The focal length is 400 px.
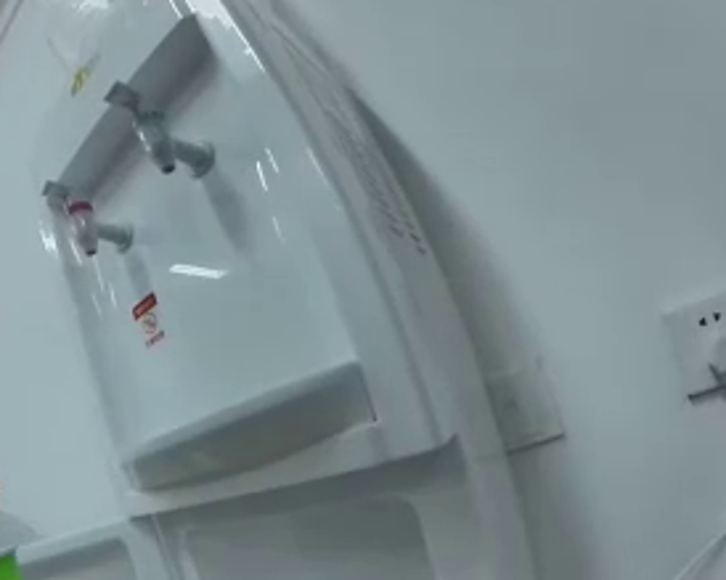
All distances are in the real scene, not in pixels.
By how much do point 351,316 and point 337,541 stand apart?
1.078 feet

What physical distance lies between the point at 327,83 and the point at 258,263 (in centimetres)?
27.4

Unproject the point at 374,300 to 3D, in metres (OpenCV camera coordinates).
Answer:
(0.006, 0.005, 0.216)

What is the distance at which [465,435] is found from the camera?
239 mm

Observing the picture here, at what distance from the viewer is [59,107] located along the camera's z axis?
346mm

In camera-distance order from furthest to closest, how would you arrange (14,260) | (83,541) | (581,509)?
1. (14,260)
2. (581,509)
3. (83,541)

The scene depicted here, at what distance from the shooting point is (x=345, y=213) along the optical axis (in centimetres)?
22.9

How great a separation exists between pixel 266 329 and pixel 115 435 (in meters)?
0.181

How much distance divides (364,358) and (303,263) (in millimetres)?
80

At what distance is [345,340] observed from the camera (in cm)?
23.7

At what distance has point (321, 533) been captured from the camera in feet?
1.354

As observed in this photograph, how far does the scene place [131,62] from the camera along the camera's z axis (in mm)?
299

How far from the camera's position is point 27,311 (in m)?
0.882

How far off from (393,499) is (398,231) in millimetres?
214

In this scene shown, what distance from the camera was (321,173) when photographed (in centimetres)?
23.5

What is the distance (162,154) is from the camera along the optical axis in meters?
0.264

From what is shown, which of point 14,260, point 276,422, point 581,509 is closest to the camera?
point 276,422

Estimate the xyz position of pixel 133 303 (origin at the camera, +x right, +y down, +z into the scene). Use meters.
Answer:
(-0.202, 0.003, 0.325)

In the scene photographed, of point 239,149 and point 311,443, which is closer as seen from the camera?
point 311,443

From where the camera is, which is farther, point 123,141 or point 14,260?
point 14,260

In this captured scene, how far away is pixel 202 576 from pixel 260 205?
0.331 meters

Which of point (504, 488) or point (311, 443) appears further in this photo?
point (504, 488)

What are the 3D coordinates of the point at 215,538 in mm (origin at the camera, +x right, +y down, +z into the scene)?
(-127, 230, 306)
